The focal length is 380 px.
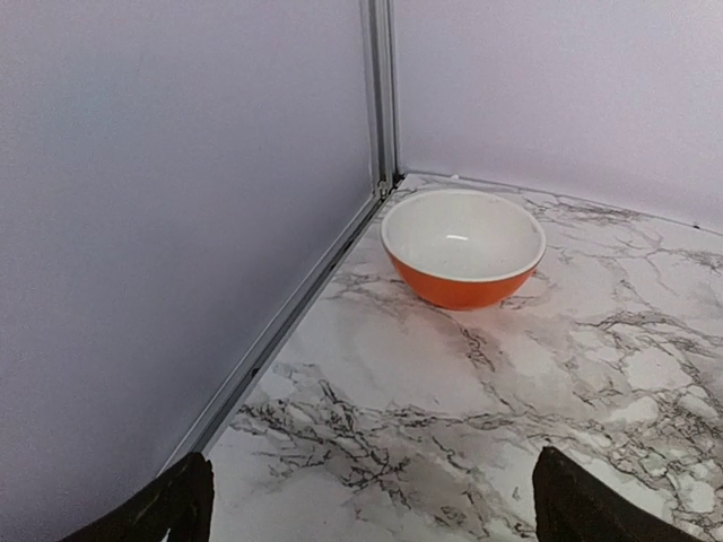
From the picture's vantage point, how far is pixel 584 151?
401 millimetres

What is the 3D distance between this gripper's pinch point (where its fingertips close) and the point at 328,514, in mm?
106

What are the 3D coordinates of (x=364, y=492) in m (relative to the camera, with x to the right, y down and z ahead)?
(-0.002, 0.113, 0.180)

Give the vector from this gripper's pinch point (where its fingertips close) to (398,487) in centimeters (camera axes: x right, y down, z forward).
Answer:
(1.5, 5.7, 8.8)

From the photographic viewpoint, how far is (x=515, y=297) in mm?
284

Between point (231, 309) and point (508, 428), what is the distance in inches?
8.77

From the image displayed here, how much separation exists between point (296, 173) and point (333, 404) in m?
0.217

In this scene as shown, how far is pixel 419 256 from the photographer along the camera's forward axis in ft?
0.959

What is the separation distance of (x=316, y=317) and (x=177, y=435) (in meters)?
0.144

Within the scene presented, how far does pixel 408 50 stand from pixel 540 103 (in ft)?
0.568

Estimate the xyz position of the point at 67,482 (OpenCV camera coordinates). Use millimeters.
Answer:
(-177, 120, 153)

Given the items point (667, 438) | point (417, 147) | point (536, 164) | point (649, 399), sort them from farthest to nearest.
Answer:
point (417, 147) → point (536, 164) → point (649, 399) → point (667, 438)

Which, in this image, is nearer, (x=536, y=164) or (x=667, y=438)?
(x=667, y=438)

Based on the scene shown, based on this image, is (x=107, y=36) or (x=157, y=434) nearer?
(x=107, y=36)

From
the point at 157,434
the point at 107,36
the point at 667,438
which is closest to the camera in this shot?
the point at 107,36

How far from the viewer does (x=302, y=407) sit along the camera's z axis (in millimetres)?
224

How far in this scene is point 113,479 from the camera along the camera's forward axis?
187 millimetres

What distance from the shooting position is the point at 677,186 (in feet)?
1.198

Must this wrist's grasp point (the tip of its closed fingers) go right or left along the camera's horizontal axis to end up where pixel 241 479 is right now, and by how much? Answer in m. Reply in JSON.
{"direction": "left", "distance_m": 0.073}

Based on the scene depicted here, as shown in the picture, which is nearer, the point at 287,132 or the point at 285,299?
the point at 287,132

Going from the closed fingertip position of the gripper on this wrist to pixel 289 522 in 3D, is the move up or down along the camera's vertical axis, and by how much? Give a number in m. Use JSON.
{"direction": "down", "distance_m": 0.073}

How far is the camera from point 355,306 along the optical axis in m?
0.291

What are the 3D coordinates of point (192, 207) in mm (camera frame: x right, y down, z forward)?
(-117, -47, 234)

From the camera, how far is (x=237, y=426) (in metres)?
0.215

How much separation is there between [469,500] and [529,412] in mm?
67

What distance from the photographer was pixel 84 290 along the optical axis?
16.6 cm

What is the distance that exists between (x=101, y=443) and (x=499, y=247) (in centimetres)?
31.2
